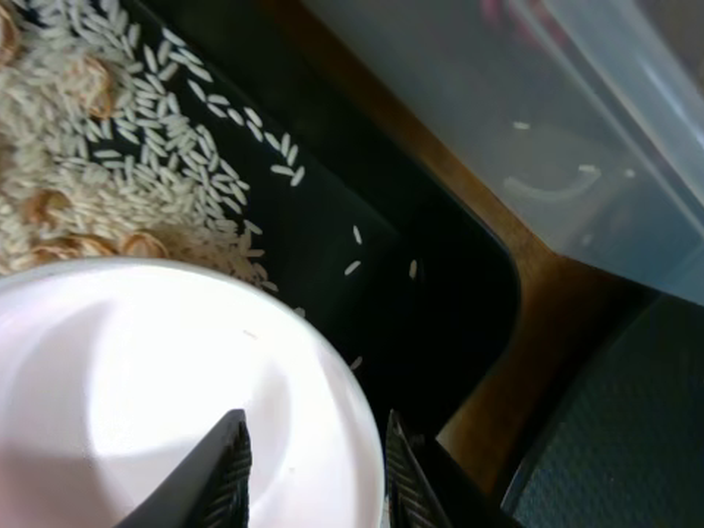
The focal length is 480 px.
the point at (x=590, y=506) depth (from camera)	217 mm
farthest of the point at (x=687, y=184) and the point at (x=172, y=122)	The point at (x=172, y=122)
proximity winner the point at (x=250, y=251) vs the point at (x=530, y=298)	The point at (x=250, y=251)
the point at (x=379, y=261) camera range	164 mm
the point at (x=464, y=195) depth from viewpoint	169 mm
